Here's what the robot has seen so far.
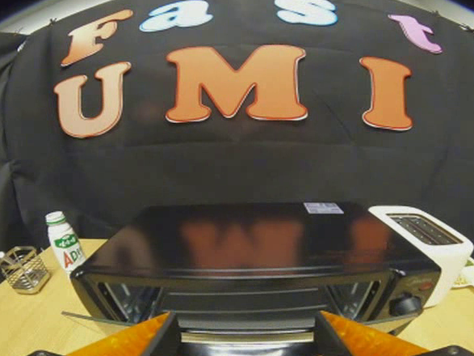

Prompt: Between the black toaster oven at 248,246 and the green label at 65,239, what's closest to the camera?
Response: black toaster oven

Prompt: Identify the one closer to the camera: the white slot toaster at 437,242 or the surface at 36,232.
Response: white slot toaster at 437,242

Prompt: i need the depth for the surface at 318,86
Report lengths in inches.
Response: 24.5

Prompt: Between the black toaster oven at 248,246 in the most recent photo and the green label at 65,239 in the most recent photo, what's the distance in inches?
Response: 14.5

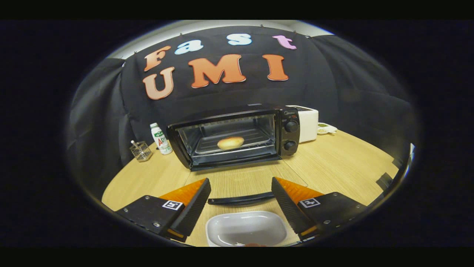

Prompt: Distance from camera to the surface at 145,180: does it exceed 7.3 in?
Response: Yes.

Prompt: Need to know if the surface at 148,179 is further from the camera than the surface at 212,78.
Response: No.

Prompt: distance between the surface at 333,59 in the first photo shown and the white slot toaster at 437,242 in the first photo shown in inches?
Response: 22.3

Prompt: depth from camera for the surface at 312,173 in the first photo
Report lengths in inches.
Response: 26.6

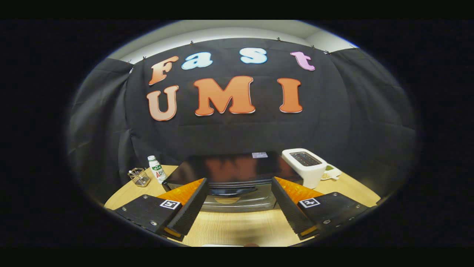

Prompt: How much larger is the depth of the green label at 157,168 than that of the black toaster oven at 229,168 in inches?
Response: 3.1

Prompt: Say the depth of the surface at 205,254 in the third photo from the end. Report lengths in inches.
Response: 8.8

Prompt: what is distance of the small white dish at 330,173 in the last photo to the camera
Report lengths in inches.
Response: 17.6

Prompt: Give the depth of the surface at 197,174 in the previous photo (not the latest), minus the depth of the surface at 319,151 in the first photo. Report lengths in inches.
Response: -13.0

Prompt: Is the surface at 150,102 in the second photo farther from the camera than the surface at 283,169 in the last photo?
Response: Yes.

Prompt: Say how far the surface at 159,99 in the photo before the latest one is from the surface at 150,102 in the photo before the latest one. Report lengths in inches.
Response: 3.7

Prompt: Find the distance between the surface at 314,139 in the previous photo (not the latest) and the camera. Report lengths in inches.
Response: 16.9

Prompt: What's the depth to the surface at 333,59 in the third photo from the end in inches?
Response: 23.6

